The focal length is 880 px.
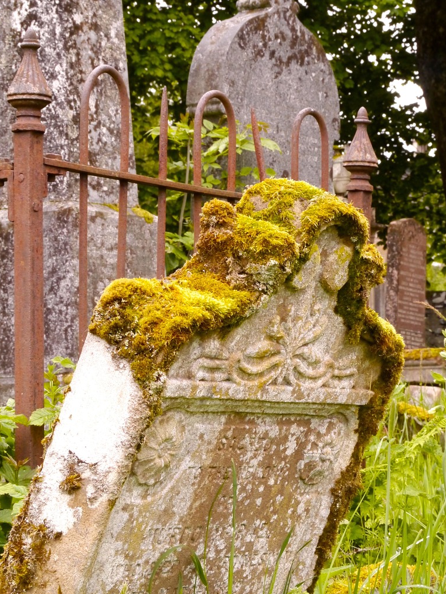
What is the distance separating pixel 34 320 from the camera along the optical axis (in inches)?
111

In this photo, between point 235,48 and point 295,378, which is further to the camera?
point 235,48

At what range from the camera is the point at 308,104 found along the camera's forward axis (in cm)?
682

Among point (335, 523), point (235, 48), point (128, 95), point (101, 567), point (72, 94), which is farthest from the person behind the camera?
point (235, 48)

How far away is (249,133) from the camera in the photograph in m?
5.80

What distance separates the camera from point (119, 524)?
1.91 meters

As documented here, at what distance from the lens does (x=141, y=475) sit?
1.90 meters

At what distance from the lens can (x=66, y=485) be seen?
71.7 inches

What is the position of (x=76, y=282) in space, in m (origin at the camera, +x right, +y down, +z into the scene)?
(-0.72, -0.07, 4.34)

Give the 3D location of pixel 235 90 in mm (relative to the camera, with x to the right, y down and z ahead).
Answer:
(90, -1440, 6103)

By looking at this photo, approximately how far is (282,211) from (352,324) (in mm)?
371

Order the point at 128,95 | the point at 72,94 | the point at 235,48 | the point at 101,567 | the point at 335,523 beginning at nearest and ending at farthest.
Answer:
the point at 101,567, the point at 335,523, the point at 128,95, the point at 72,94, the point at 235,48

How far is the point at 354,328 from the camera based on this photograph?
7.50ft

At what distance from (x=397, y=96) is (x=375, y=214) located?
2256 millimetres

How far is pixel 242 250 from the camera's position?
2.03m

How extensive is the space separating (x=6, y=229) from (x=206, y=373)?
2590mm

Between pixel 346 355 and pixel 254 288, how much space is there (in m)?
0.46

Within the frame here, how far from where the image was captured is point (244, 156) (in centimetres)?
585

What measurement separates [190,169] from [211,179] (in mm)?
305

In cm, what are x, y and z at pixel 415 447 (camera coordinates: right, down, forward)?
(73, 57, 336)

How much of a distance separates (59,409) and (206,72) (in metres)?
3.87

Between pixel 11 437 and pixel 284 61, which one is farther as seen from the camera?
pixel 284 61

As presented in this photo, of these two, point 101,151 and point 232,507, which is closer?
point 232,507
